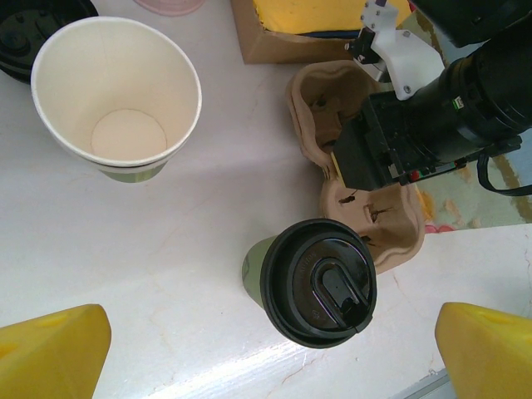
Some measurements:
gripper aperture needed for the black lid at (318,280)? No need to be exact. 3 inches
